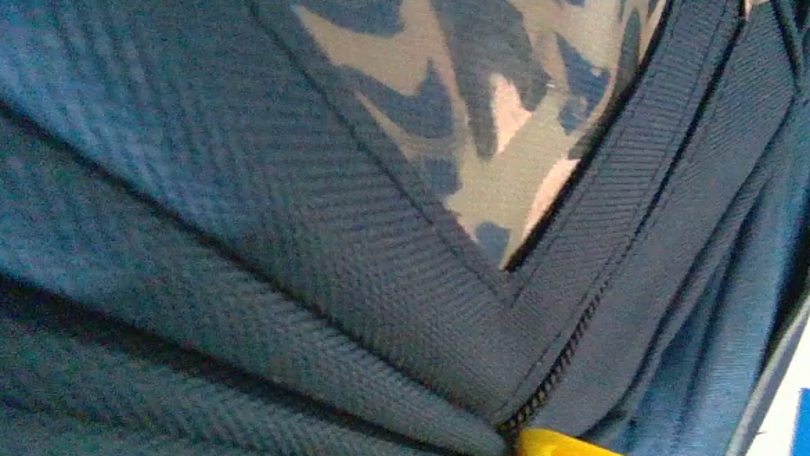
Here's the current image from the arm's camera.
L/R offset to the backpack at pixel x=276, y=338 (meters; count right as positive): -0.019
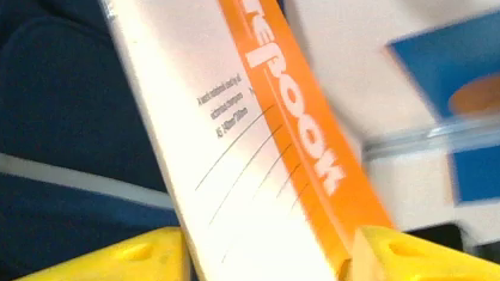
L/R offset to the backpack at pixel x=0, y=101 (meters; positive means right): -0.144
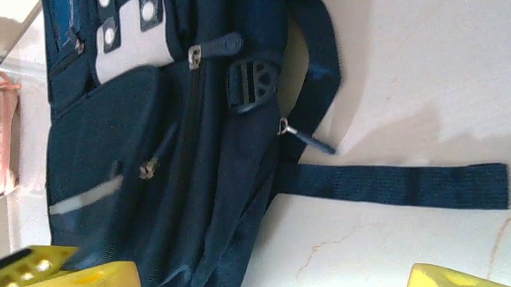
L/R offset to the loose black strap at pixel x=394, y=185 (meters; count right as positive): 0.076
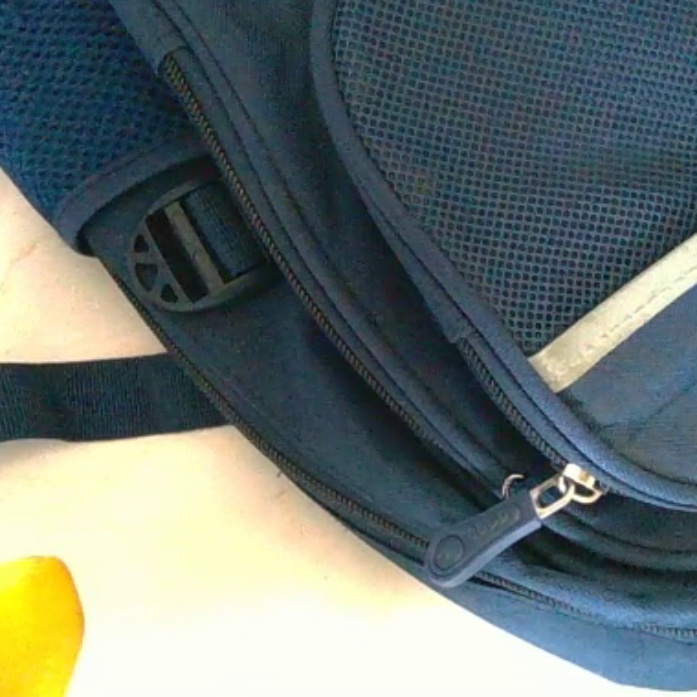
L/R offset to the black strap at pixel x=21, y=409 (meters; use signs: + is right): -0.116
